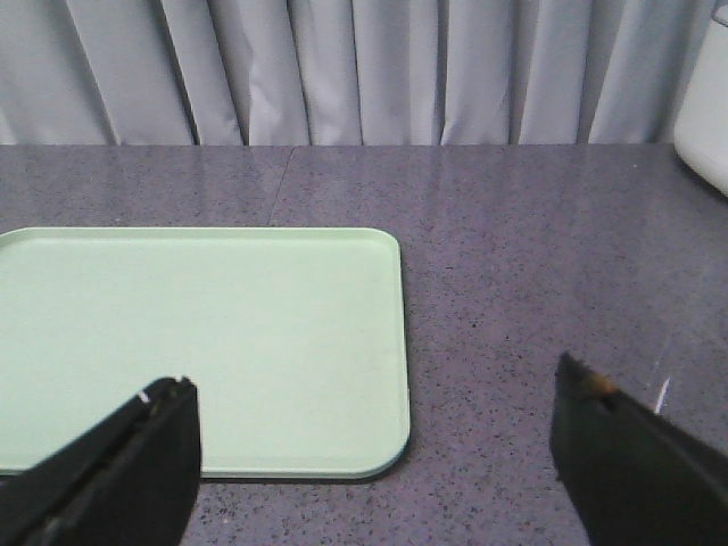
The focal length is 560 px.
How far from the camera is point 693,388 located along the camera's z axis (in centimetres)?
37.5

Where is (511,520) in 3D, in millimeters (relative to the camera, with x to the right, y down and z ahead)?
(80, 139, 300)

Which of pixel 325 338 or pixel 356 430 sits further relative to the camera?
pixel 325 338

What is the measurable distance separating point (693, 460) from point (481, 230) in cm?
48.2

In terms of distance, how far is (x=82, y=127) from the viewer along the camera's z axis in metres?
0.751

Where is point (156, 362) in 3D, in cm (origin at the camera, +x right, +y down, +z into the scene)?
(-14.3, 7.2, 39.6)

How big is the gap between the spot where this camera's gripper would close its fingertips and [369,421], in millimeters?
247

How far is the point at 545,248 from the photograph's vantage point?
52.0 centimetres

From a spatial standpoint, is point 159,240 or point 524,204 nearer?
point 159,240

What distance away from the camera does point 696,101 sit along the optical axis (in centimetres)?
58.8

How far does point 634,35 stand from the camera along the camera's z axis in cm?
64.5

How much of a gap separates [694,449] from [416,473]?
0.862 ft

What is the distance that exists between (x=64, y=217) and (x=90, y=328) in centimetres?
21.7

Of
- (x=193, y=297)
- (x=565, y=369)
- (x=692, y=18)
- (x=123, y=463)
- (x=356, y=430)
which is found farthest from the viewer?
(x=692, y=18)

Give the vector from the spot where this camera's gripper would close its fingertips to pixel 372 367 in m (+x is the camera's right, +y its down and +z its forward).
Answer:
(0.006, 0.044, 0.276)

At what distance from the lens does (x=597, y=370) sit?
1.279ft

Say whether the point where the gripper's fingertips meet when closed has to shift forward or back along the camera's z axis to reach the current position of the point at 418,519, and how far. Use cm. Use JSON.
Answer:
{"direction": "forward", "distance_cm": 18.5}

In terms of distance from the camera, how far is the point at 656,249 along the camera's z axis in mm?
514

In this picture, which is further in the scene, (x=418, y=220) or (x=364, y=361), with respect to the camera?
(x=418, y=220)

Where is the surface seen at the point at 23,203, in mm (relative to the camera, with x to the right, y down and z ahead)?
(-370, -62, 620)

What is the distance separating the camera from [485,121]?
0.735 m

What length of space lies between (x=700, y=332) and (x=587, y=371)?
37.5 centimetres

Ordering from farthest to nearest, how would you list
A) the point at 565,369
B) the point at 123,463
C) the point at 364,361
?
the point at 364,361 > the point at 565,369 > the point at 123,463

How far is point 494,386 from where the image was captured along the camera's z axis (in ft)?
1.247

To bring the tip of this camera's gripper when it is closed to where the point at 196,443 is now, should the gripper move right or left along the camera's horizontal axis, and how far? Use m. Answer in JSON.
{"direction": "left", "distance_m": 0.036}

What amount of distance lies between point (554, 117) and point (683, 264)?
0.299 metres

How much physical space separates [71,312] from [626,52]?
2.104 feet
